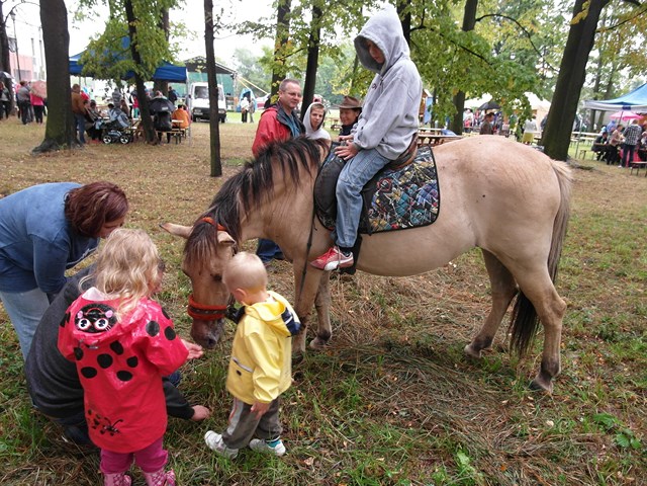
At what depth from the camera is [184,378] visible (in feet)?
9.57

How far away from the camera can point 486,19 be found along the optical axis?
647 inches

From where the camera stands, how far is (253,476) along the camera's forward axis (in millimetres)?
2221

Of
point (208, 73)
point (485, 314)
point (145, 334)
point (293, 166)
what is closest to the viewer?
point (145, 334)

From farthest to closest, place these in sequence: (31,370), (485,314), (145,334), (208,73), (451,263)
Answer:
(208,73), (451,263), (485,314), (31,370), (145,334)

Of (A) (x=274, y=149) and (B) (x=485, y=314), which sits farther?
(B) (x=485, y=314)

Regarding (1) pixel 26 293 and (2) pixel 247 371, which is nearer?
(2) pixel 247 371

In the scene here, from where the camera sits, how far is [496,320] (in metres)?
3.46

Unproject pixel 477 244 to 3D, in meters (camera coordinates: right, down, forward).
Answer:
(1.09, 0.01, 3.00)

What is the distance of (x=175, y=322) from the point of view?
3.57 metres

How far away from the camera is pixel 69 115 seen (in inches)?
454

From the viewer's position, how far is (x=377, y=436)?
8.31ft

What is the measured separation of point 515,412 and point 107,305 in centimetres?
258

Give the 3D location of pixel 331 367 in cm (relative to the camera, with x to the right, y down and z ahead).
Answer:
(6, 93, 318)

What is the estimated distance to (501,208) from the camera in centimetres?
282

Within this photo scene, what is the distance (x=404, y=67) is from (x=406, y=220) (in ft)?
3.26

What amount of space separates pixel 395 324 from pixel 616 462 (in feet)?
6.22

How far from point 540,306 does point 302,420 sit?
6.06ft

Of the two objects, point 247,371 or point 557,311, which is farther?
point 557,311

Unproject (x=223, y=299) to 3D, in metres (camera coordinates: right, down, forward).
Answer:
(-0.61, 0.34, 2.58)

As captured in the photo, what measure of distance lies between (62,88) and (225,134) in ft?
32.1

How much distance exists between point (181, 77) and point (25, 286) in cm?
1529

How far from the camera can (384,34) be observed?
9.14 feet
